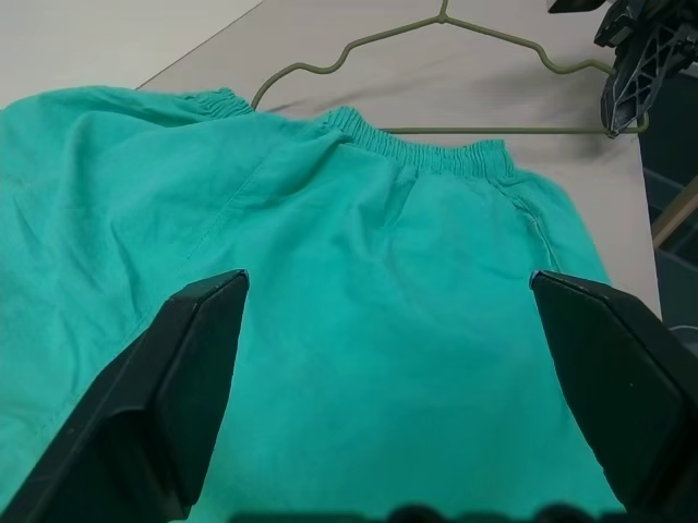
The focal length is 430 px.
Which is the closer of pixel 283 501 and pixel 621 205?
pixel 283 501

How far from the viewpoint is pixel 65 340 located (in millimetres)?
183

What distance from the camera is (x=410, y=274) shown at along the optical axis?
221mm

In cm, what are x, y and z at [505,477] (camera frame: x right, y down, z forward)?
(6.2, 8.3, 16.5)

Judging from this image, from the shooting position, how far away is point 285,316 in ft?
0.66

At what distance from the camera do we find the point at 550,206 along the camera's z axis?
25.3cm

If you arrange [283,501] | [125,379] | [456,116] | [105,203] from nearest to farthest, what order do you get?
[125,379] → [283,501] → [105,203] → [456,116]

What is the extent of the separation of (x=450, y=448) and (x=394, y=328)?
2.24 inches

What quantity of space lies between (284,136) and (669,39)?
257 mm

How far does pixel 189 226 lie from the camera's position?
226 mm

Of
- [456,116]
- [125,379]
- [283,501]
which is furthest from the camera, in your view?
[456,116]

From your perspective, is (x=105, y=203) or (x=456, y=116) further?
(x=456, y=116)

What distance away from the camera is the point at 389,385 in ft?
0.61

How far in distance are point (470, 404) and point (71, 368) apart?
16.6 centimetres

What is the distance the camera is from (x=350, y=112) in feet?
0.91

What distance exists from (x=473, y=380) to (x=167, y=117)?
0.816 ft

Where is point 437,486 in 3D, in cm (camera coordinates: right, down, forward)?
(3.5, 8.5, 16.3)

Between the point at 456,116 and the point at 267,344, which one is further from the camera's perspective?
the point at 456,116

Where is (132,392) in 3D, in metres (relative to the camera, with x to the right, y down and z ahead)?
(-0.030, 0.018, 0.061)

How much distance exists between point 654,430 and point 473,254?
0.574 feet

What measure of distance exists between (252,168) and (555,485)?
214mm

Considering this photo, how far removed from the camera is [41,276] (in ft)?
0.66

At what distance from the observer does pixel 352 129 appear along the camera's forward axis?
27.2 cm
